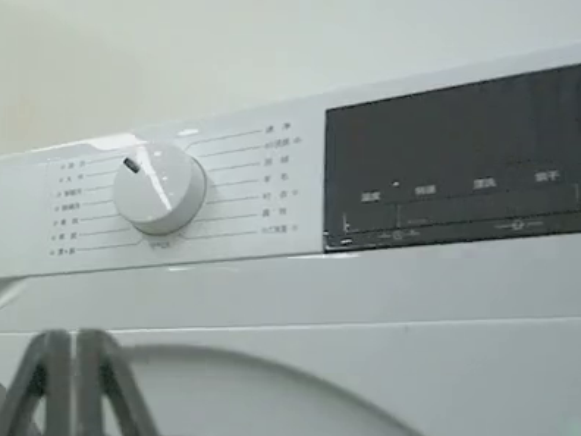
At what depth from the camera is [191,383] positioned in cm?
42.9

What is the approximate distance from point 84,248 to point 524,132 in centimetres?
24.9

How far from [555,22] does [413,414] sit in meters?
0.563

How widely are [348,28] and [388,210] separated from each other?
0.535 m

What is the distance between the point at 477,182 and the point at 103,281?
0.213 m

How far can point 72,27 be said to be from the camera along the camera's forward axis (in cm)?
100.6

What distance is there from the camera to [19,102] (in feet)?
3.364

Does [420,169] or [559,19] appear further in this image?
[559,19]

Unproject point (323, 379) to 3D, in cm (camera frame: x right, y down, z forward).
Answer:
(1.7, 8.5, 39.8)

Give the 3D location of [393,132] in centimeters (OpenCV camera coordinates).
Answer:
(5.0, -4.2, 41.2)

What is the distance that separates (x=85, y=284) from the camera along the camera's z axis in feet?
1.478

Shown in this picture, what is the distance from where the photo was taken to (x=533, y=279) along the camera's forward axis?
37.8cm

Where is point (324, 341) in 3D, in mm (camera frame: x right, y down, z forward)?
(18, 65, 399)

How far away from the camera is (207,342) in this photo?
41.9 centimetres

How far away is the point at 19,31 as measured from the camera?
1.035 m

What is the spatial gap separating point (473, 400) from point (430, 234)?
0.083 m

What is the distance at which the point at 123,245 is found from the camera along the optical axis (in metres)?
0.446

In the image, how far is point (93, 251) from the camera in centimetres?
45.3

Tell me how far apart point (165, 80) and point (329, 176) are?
0.590 m
